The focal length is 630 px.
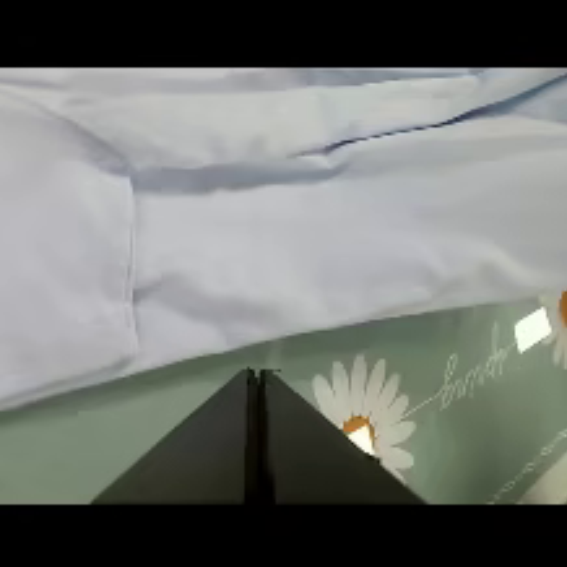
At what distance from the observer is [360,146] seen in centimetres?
41.2

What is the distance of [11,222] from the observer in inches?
10.48

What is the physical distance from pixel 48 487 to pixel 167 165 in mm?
165

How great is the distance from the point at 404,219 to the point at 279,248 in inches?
4.39

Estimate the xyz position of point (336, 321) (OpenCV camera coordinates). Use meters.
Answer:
(0.034, 0.024, 0.397)

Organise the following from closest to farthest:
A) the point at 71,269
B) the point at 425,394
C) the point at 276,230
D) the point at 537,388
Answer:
the point at 71,269 < the point at 276,230 < the point at 425,394 < the point at 537,388

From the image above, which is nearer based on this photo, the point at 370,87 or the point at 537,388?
the point at 370,87

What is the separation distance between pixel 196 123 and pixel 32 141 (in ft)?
0.293

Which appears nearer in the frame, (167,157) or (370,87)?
(167,157)

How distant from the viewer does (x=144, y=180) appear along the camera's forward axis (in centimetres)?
31.0

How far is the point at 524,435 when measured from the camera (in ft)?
1.792

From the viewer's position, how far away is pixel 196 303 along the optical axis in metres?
0.329

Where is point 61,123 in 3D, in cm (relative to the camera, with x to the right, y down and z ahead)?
(-10.1, -7.3, 28.2)

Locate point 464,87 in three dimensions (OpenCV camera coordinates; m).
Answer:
(0.140, -0.153, 0.492)

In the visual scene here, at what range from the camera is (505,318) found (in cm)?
53.2

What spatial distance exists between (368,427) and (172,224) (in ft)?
0.636

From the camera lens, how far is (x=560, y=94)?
1.915 ft

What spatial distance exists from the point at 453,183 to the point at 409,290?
9.2 centimetres

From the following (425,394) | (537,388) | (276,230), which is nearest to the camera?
(276,230)

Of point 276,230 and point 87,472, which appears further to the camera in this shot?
point 276,230

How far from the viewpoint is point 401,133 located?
438 mm

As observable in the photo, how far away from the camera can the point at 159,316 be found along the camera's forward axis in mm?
314

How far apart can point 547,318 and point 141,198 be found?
0.420m
